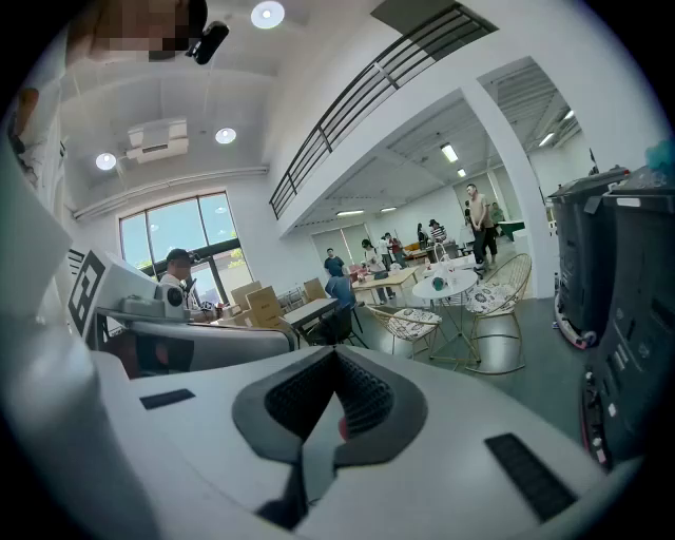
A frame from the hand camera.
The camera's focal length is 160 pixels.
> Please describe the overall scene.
A gripper with dark, textured fingers occupies the foreground of a high-ceilinged white room with a railed upper level. Several people are gathered around tables in the background, while woven-style chairs with patterned cushions surround a round white table. Large dark containers stand on the right, and a large window admits daylight on the left.
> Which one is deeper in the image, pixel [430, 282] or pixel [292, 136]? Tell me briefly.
Of pixel [292, 136] and pixel [430, 282], the more distant from the viewpoint is pixel [292, 136].
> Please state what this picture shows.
The picture shows a wide-angle view from a gripper-mounted camera of a bright indoor workspace with several people and furniture.
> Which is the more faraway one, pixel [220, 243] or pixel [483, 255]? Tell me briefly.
Comparing pixel [483, 255] and pixel [220, 243], the more distant object is pixel [220, 243].
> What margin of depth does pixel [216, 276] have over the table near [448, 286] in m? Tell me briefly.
The extra depth of pixel [216, 276] over the table near [448, 286] is 2.56 m.
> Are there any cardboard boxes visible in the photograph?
Yes, there are cardboard boxes visible in the photograph.
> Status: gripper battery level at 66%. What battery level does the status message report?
66%.
